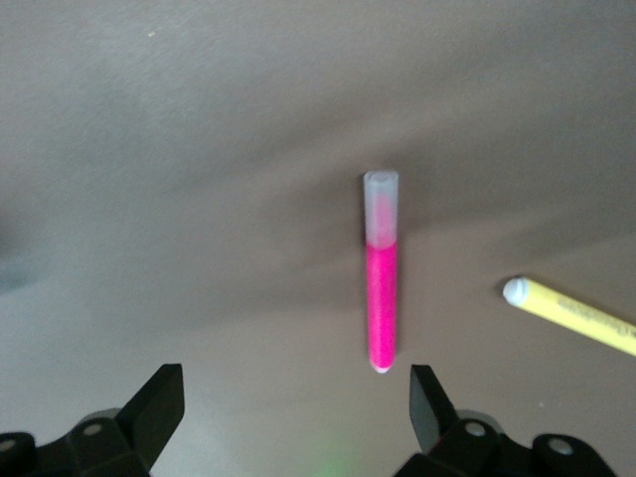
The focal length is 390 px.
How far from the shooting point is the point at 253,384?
0.956 feet

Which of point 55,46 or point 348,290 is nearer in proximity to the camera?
point 55,46

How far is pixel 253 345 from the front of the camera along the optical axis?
0.873 feet

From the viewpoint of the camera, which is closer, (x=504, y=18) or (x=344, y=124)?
(x=504, y=18)

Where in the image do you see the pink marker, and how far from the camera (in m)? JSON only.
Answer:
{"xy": [382, 274], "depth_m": 0.207}

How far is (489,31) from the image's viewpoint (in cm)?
14.7

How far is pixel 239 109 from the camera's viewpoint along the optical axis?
0.576ft

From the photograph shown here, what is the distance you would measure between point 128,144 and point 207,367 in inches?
6.75

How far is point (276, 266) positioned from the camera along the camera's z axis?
0.738 ft

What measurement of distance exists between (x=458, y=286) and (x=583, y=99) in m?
0.108

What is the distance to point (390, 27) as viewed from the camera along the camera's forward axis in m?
0.150

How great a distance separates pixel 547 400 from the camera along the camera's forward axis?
264 millimetres

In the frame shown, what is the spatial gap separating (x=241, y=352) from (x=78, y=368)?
0.480ft

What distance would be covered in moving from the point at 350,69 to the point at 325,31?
0.017 meters

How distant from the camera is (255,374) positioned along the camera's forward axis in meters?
0.285

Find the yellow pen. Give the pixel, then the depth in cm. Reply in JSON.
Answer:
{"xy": [567, 312], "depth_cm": 20.7}

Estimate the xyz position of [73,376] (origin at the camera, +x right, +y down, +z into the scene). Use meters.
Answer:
(-0.204, 0.110, 0.315)

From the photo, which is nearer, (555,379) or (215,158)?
(215,158)

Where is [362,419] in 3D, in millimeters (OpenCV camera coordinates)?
(33, 140, 302)
